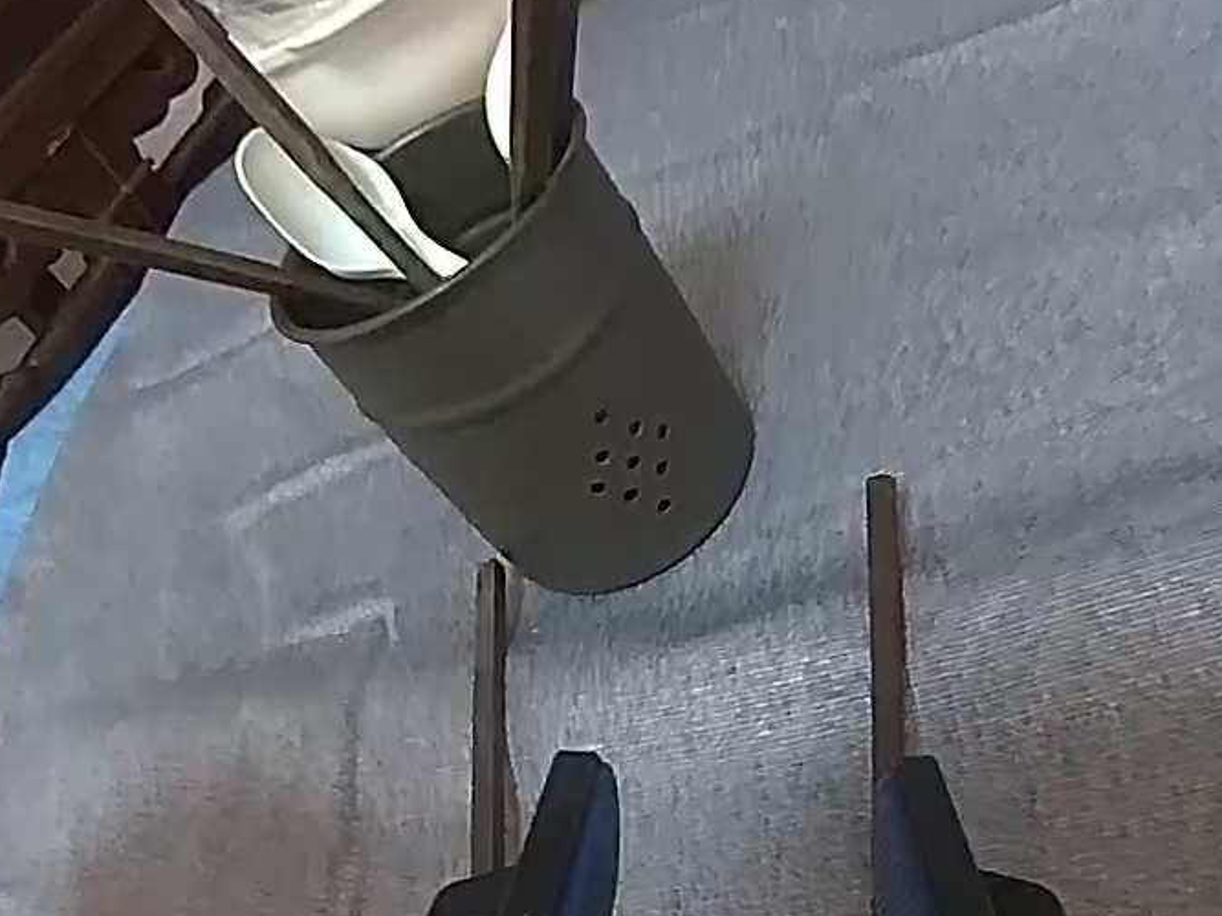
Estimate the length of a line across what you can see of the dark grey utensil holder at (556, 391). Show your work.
True size ≈ 7.1 cm
Edge pixels: (416, 468), (686, 305)
Apparent size = sqrt((686 - 416)^2 + (468 - 305)^2) = 315 px
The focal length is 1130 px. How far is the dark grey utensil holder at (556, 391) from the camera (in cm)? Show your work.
Depth = focal length * true size / apparent size = 1130 * 7.1 / 315 = 25.5 cm
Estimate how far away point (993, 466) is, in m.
0.26
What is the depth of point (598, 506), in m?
0.26
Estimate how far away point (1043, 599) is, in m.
0.23
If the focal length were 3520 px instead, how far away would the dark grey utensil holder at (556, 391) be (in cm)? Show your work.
Depth = focal length * true size / apparent size = 3520 * 7.1 / 315 = 79.3 cm
